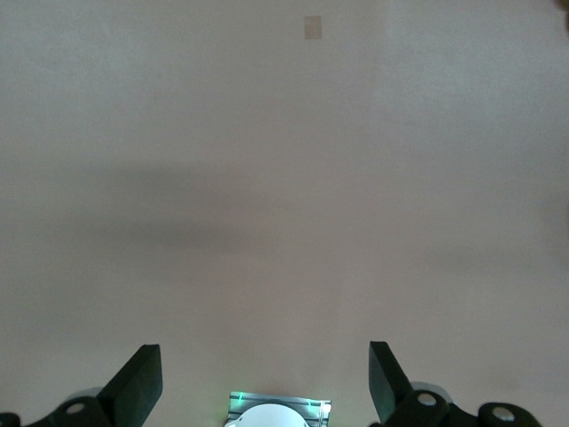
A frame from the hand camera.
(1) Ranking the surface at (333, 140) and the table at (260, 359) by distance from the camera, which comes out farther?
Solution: It's the table at (260, 359).
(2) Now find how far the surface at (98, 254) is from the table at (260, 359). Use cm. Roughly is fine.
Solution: It comes to 34 centimeters.
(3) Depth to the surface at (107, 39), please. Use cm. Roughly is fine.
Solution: About 51 centimeters from the camera.
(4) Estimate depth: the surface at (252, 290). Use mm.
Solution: It's roughly 608 millimeters from the lens.
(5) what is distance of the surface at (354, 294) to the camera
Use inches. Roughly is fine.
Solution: Maybe 24 inches.
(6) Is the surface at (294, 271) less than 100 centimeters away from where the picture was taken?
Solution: Yes
